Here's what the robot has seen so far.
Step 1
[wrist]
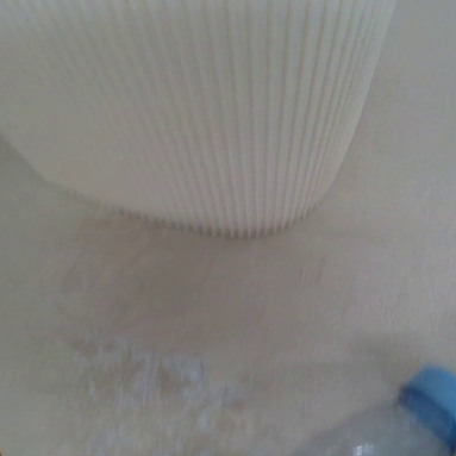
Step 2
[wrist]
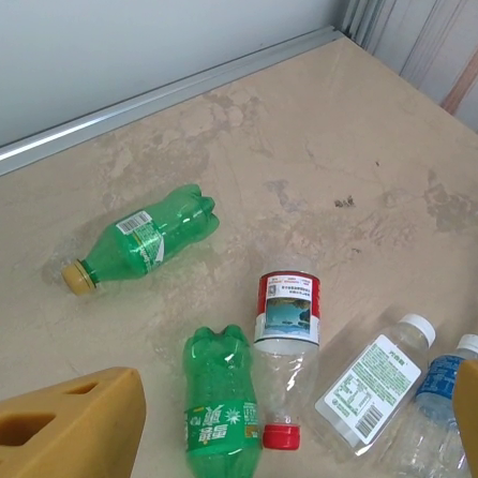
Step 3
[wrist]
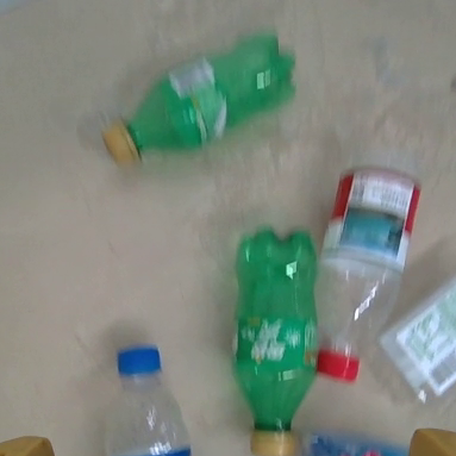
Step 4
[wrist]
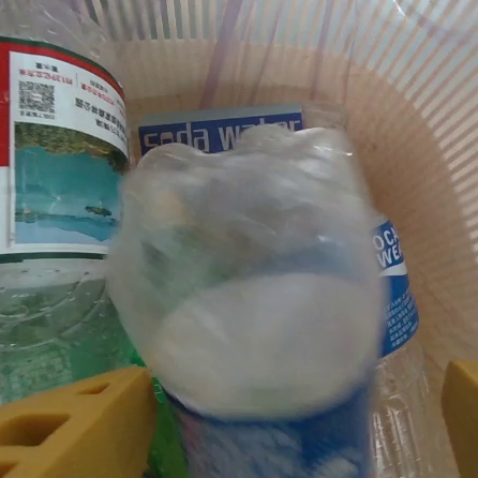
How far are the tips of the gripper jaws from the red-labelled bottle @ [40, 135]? Approx. 9.7cm.
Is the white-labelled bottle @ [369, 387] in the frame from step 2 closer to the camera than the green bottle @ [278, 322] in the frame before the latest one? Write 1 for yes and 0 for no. 0
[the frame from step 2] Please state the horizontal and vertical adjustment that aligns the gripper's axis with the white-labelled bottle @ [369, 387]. Right 7.0cm, down 23.0cm.
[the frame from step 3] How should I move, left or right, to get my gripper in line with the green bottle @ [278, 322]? Right.
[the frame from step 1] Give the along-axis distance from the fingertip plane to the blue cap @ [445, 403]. Approx. 7.5cm.
